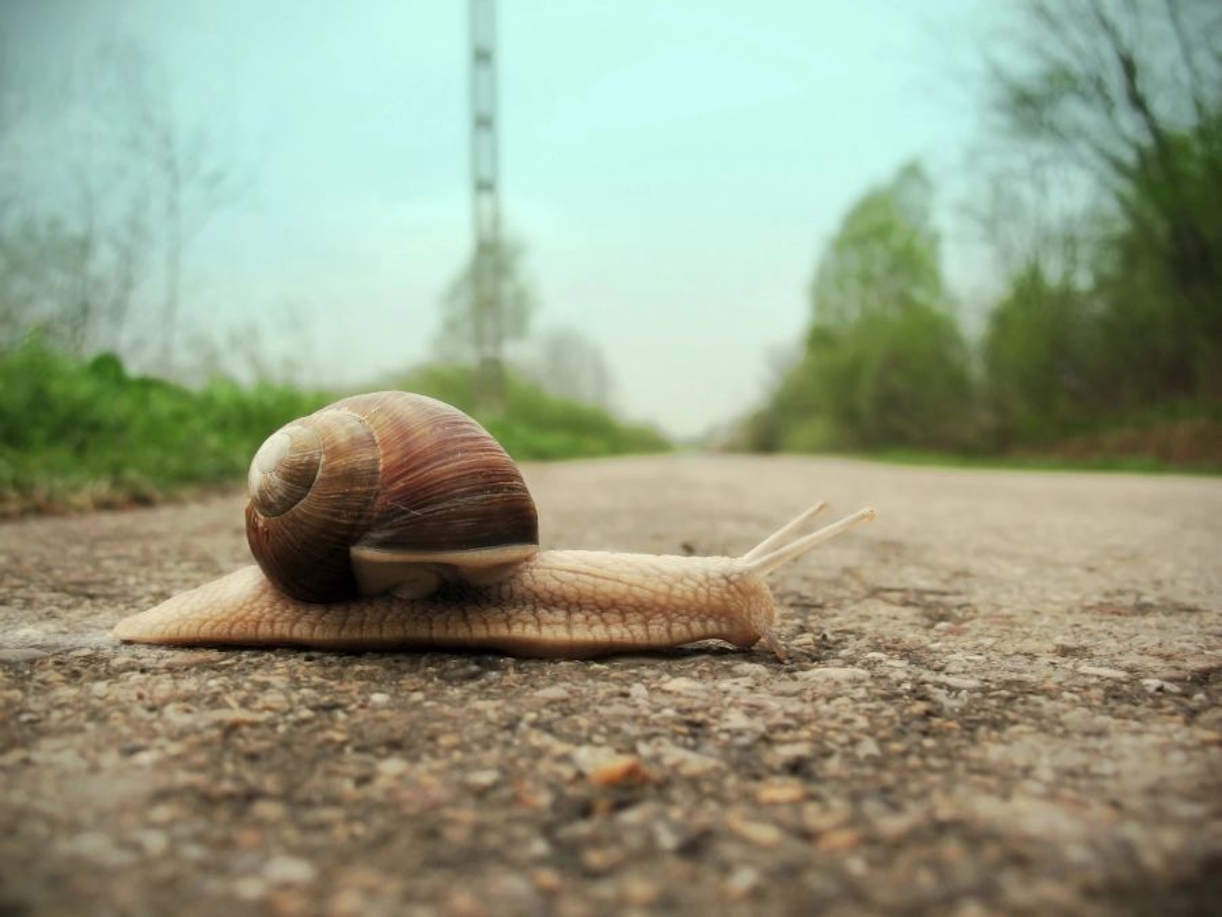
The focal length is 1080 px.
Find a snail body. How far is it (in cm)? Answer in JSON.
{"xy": [451, 567], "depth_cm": 14.3}
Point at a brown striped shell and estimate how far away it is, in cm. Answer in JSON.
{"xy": [384, 500], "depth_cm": 14.0}
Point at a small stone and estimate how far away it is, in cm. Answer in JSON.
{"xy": [834, 674], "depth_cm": 13.1}
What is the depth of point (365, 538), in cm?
14.1
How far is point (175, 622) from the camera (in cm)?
14.3
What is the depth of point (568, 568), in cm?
14.9
